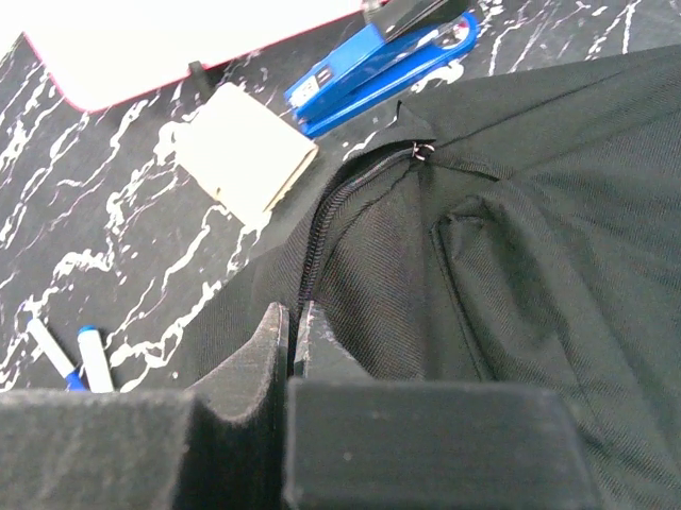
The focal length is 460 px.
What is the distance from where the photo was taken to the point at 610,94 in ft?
0.75

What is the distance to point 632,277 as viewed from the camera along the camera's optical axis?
0.726 ft

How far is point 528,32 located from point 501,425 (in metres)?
0.38

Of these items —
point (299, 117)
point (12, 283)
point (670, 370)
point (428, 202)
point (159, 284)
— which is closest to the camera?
point (670, 370)

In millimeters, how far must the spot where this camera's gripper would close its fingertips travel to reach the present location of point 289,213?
222

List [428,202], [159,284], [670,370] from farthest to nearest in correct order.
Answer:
[159,284], [428,202], [670,370]

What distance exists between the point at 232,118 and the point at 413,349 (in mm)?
255

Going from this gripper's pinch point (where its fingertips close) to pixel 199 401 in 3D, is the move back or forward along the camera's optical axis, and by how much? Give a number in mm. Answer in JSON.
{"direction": "back", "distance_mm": 109}

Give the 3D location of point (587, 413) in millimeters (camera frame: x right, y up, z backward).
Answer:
(112, -72, -211)

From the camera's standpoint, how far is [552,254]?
225 millimetres

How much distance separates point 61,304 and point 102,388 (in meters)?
0.10

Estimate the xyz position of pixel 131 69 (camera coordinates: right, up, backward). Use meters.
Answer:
(-0.181, 0.160, -0.390)

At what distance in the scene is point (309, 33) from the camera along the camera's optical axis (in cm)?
39.1

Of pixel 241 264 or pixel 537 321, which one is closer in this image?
pixel 537 321

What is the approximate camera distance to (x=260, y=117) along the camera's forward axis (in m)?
0.37

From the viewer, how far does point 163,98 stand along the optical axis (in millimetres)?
420

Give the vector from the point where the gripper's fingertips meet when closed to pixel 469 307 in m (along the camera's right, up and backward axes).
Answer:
(0.081, -0.008, -0.093)

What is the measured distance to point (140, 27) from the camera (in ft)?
1.22

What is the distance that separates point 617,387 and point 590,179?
0.10m

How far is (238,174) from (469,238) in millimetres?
193

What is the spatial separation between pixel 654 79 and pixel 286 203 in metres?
0.24

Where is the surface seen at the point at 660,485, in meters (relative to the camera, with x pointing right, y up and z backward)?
(0.137, -0.099, -0.201)

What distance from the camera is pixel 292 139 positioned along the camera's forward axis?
1.172 feet

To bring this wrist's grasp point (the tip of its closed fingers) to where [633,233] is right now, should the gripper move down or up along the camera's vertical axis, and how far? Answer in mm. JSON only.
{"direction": "up", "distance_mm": 30}

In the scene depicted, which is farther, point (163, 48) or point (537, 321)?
point (163, 48)

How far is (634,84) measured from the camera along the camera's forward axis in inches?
8.92

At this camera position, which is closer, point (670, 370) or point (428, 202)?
point (670, 370)
